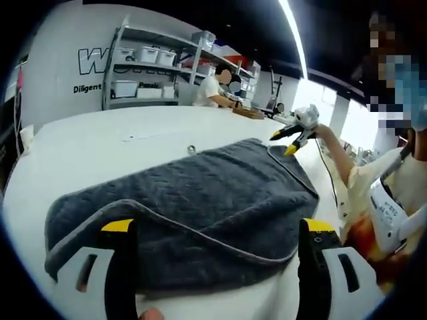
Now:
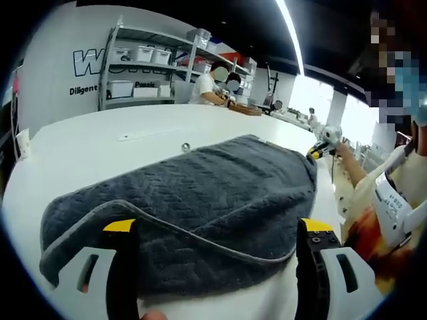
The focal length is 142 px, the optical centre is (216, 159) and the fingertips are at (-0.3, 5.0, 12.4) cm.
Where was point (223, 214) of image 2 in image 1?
[229, 215]
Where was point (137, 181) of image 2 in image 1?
[145, 181]
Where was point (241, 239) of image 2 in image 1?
[246, 239]
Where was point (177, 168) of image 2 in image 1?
[184, 170]
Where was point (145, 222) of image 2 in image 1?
[154, 221]
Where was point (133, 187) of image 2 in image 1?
[140, 187]
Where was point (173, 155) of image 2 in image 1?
[179, 156]
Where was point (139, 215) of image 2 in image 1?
[148, 214]
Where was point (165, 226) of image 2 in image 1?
[175, 225]
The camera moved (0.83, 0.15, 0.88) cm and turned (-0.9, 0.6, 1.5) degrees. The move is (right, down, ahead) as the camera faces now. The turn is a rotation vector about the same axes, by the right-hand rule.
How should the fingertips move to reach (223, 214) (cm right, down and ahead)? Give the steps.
Same point in image 1: (229, 215)
Lens distortion: small
Corrected for the turn = (229, 215) rotated by (0.9, -0.6, -1.5) degrees = (229, 212)
Disparity in x = 229 - 223 = 6 px, too small to triangulate
Depth by eye ≈ 18.6 cm
Right of the camera ≈ 0.9 cm
Down from the camera ≈ 7.5 cm
From the fingertips = (right, down, depth) - fingertips = (0.9, 7.5, 18.6) - (-0.3, 5.0, 12.4) = (1.2, 2.5, 6.2) cm
Would closing now pinch that exact spot? no
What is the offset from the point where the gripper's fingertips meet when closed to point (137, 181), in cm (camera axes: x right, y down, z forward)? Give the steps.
Same point in image 1: (145, 181)
Lens distortion: too large to triangulate
Depth by eye ≈ 20.8 cm
Right of the camera ≈ -13.1 cm
Down from the camera ≈ 3.5 cm
From the fingertips = (right, down, depth) - fingertips = (-13.1, 3.5, 20.8) - (-0.3, 5.0, 12.4) = (-12.8, -1.5, 8.4) cm
Would closing now pinch that exact spot? no
